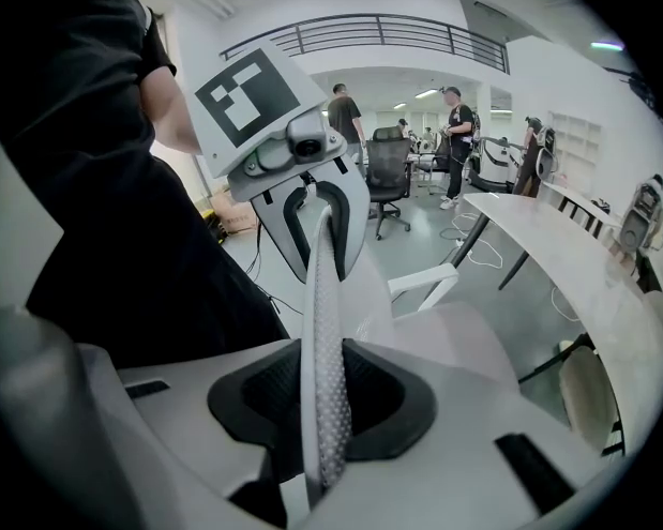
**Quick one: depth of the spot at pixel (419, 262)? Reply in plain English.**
It's roughly 1.36 meters from the lens.

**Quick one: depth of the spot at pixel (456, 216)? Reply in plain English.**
It's roughly 1.83 meters from the lens.

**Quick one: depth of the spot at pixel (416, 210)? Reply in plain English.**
It's roughly 2.10 meters from the lens.

